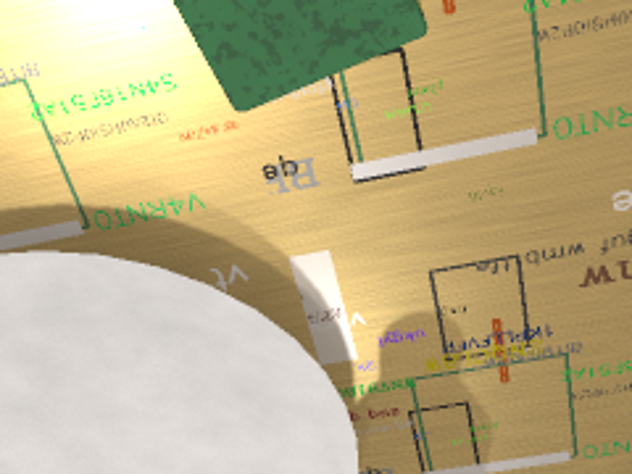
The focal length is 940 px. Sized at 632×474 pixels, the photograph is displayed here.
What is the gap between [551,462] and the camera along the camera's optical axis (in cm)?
44.7

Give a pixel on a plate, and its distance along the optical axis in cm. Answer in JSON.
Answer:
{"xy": [104, 430], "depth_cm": 42.3}

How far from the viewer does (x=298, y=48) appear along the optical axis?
0.929 ft

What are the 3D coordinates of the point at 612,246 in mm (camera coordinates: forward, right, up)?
(373, 114, -3)

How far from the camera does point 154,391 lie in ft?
1.342

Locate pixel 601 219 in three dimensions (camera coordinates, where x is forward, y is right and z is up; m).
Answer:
(0.366, 0.108, 0.007)

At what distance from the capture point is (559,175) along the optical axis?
0.353 meters

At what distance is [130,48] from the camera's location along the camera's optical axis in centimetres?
31.9

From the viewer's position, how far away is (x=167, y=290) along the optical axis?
35.8 cm

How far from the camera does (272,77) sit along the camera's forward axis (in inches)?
11.36

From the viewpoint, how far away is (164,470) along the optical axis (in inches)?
17.29
